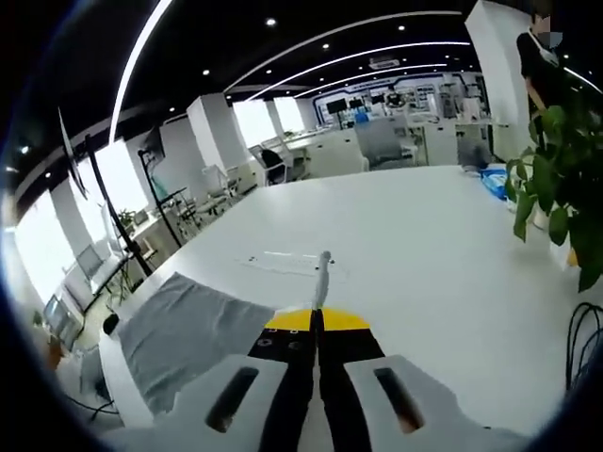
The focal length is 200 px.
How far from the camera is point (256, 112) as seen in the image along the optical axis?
5.491 metres

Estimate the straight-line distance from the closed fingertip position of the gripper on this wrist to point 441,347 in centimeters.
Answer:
20.1

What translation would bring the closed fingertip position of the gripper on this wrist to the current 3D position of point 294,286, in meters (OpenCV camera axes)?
(-0.046, 0.077, 0.253)

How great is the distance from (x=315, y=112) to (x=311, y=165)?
4270mm

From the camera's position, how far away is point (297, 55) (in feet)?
11.334

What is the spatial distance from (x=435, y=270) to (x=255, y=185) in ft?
15.229

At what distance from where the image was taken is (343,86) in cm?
556.3

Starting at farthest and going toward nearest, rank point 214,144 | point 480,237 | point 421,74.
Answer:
point 421,74 → point 214,144 → point 480,237

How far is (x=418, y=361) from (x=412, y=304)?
0.097 metres

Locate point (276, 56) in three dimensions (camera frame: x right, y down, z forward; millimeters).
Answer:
(-726, -3365, 3054)

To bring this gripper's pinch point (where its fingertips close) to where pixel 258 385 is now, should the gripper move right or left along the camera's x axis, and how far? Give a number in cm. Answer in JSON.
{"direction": "left", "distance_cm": 2.8}

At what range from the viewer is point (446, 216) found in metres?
0.413

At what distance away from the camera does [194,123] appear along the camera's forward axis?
12.371 feet

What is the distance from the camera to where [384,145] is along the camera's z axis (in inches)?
78.50

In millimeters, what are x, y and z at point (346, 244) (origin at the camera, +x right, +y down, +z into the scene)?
(79, 56, 453)

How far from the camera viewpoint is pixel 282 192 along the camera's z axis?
0.957m

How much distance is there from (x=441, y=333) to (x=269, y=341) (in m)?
0.254

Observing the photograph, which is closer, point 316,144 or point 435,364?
point 435,364

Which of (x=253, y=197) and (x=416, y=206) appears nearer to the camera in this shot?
(x=416, y=206)

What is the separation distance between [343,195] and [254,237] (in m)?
0.340

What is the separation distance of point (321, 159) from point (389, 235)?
8.039 feet

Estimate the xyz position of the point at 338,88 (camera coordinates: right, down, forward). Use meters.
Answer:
(0.904, -4.413, 5.643)

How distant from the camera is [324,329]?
0.282ft

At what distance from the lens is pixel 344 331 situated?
8.2 cm

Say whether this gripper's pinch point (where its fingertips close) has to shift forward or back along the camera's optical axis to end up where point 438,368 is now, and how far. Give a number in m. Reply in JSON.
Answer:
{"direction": "forward", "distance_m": 0.029}

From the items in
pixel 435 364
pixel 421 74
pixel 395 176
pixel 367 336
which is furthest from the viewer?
pixel 421 74
